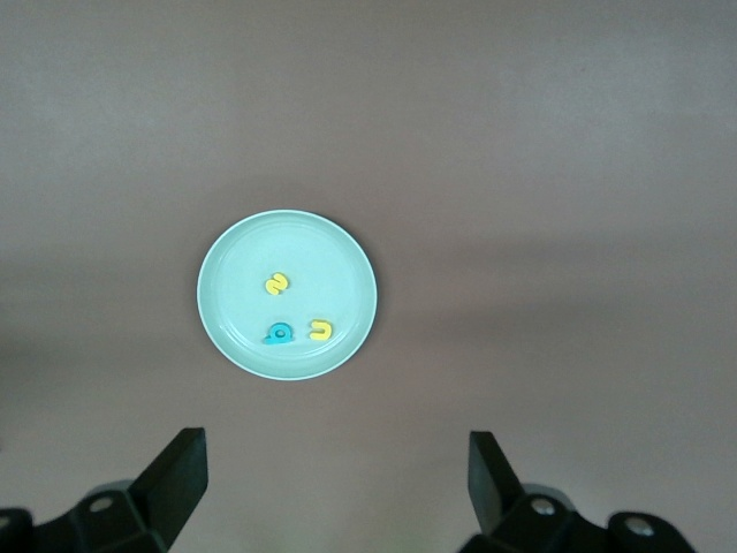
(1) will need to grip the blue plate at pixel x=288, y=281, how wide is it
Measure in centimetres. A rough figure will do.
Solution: 20 centimeters
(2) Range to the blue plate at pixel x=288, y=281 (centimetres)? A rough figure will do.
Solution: 51 centimeters
